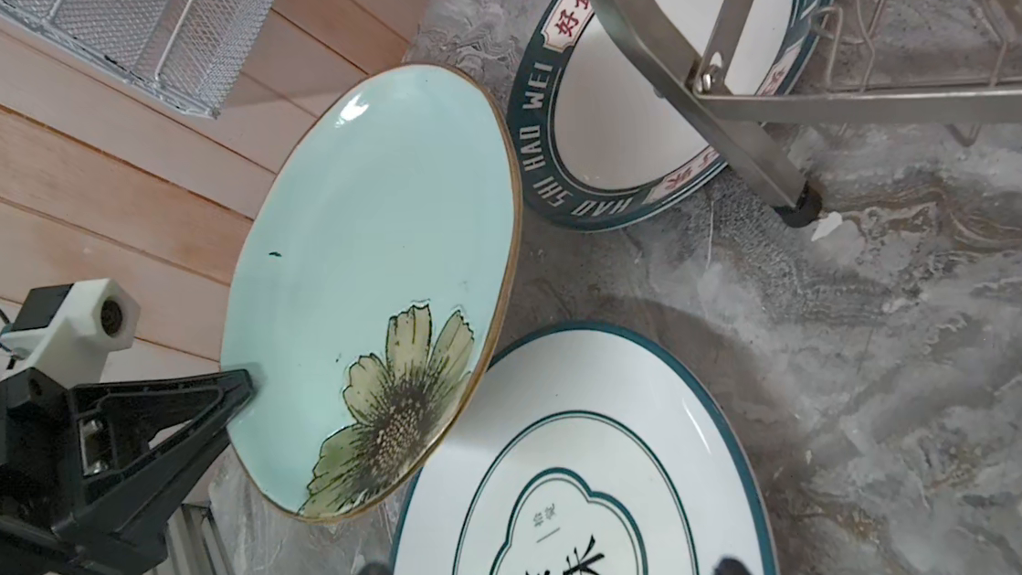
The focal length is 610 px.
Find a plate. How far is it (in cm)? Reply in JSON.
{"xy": [380, 249], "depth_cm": 29.0}
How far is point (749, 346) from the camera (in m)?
0.239
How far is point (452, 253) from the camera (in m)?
0.250
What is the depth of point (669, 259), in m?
0.283
